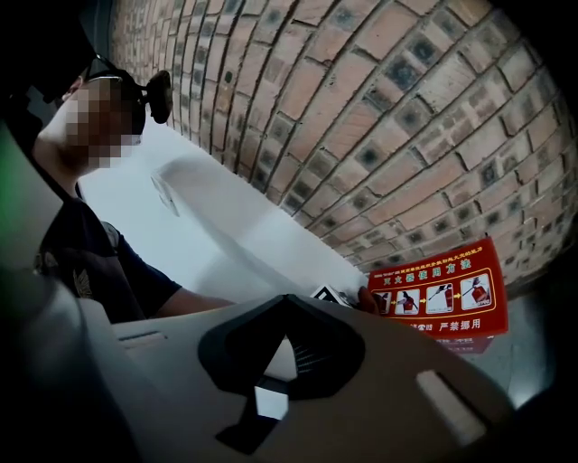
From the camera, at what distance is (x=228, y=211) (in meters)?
0.382

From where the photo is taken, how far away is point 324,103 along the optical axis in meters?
0.191

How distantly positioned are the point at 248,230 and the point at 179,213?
33.1 cm

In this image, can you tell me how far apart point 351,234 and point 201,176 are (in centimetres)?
50.8

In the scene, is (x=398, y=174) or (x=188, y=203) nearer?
(x=398, y=174)

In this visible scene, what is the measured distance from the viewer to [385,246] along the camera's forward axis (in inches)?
13.85

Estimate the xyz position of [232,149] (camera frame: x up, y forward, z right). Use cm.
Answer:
(23.8, 36.1, -16.6)

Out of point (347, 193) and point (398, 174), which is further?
point (347, 193)

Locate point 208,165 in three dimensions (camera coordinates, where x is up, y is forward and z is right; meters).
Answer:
(0.220, 0.409, -0.275)

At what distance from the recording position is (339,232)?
0.404m

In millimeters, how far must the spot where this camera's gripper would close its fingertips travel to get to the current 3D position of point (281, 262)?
277

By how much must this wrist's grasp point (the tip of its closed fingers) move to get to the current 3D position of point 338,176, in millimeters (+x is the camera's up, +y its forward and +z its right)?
(169, 178, 120)

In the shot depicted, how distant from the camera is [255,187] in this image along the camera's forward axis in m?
0.436

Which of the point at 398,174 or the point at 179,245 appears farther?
the point at 179,245

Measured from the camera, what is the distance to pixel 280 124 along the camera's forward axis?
255 mm

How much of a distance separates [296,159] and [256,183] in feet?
0.559

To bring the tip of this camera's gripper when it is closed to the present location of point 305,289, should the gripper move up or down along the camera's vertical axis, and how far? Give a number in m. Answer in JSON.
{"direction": "down", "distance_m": 0.126}

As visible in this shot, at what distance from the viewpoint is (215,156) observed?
1.358ft

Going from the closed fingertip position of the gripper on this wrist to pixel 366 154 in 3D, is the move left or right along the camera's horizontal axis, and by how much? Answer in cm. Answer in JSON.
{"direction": "right", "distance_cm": 15.8}

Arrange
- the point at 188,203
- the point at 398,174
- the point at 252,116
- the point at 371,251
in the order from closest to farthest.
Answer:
the point at 398,174 < the point at 252,116 < the point at 188,203 < the point at 371,251

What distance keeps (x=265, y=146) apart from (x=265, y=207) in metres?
0.184

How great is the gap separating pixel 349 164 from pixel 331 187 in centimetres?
7.2

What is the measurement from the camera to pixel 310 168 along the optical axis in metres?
0.303

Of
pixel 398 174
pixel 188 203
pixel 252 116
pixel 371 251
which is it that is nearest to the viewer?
pixel 398 174

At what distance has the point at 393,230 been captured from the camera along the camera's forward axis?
0.304 m

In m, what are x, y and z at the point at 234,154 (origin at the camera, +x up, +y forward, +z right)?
(0.228, 0.372, -0.163)

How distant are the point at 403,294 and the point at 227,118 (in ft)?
2.150
